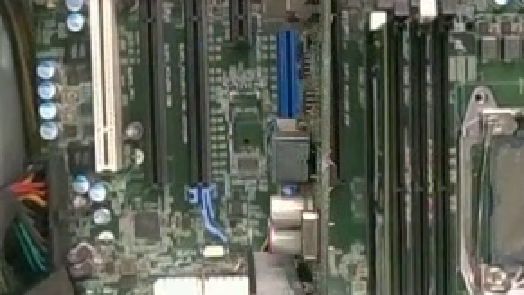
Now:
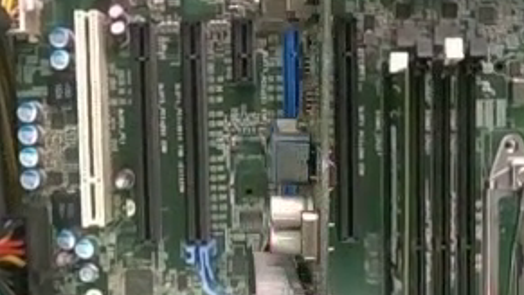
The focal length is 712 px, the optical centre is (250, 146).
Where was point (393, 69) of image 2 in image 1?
[373, 26]
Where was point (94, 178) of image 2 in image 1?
[107, 128]
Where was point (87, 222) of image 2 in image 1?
[100, 167]
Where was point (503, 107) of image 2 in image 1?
[473, 62]
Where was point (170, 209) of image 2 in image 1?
[174, 158]
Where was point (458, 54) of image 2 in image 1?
[431, 13]
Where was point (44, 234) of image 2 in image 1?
[61, 179]
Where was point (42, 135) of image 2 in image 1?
[59, 91]
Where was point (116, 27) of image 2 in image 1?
out of view
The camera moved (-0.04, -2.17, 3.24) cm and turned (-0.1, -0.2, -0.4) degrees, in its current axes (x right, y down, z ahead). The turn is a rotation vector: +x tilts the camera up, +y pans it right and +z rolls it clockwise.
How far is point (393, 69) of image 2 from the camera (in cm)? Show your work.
In image 1: (373, 26)
Lens distortion: small
With the camera's turn undone = (373, 26) rotated by (0.1, 0.2, 0.4) degrees = (376, 26)
Shift in y = 26 - 69 = -43 px
Pixels from centre = 26 - 146 = -120 px
Depth = (focal length · move down - pixels from centre · move ahead) / shift = (712 · (-2.17) - (-120) · 3.24) / (-43) = (-1545.04 - (-388.8)) / (-43) = -1156.24 / (-43) = 26.9 cm
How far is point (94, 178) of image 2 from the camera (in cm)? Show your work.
In image 1: (107, 128)
Lens distortion: small
With the camera's turn undone = (107, 128) rotated by (0.1, 0.2, 0.4) degrees = (110, 126)
Shift in y = 126 - 178 = -52 px
Pixels from centre = 126 - 146 = -20 px
Depth = (focal length · move down - pixels from centre · move ahead) / shift = (712 · (-2.17) - (-20) · 3.24) / (-52) = (-1545.04 - (-64.8)) / (-52) = -1480.24 / (-52) = 28.5 cm
